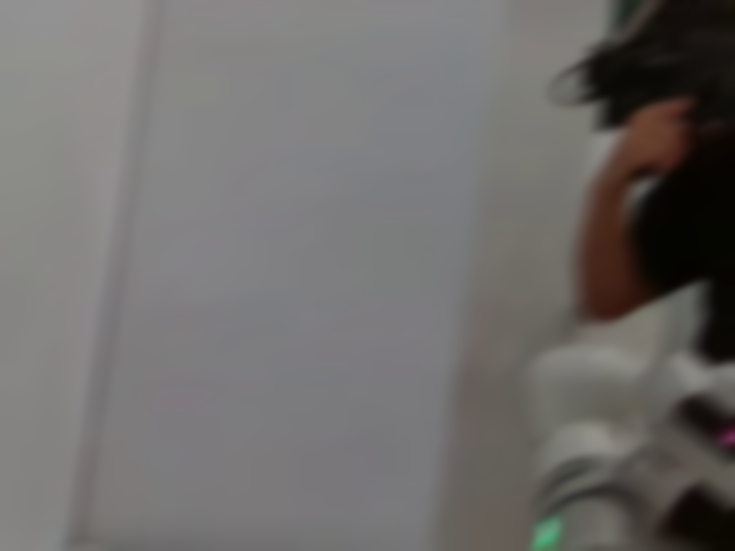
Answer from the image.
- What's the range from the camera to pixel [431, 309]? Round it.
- Close to 77 cm.
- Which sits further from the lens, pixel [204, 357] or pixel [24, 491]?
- Pixel [204, 357] is further.
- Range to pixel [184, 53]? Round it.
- The depth is 78 cm.
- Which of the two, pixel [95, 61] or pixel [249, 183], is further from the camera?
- Pixel [249, 183] is further away.
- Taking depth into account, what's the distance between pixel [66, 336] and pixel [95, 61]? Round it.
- About 27 cm.
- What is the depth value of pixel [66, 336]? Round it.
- About 69 cm from the camera.
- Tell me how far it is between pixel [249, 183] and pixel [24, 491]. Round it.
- approx 38 cm
